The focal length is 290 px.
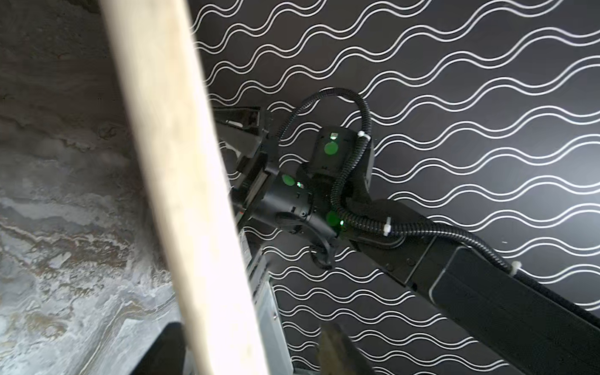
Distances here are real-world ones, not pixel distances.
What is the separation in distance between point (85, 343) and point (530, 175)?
0.522 meters

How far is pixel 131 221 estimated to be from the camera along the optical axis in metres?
0.256

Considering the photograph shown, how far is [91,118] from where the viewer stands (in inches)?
8.79

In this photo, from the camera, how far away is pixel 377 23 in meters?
0.391

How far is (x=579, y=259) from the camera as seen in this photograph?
0.445 metres

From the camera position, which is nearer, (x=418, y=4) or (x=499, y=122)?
(x=418, y=4)

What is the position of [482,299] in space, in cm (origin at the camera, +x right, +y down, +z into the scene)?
(14.0, 8.2, 25.4)

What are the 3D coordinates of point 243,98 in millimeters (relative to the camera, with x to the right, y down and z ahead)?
(-96, -139, 462)

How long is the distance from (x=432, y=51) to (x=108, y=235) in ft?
1.387

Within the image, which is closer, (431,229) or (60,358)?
(60,358)

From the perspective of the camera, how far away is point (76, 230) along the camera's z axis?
20.1 centimetres

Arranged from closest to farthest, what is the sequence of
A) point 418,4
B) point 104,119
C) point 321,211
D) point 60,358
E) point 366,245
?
point 60,358 → point 104,119 → point 366,245 → point 321,211 → point 418,4

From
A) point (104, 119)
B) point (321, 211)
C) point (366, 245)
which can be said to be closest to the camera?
point (104, 119)

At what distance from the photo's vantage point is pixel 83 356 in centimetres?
19.9

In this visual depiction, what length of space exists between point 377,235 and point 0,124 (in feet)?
1.045

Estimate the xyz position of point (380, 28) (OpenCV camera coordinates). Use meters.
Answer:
(0.101, -0.197, 0.392)

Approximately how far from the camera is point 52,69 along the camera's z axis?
0.194 m

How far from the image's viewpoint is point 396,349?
0.557 m

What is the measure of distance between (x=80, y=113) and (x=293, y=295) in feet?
1.556

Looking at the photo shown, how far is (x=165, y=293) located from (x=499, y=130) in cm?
44.7

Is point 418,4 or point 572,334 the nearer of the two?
point 572,334

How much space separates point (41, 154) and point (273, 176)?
19.4cm

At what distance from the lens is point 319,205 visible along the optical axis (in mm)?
339
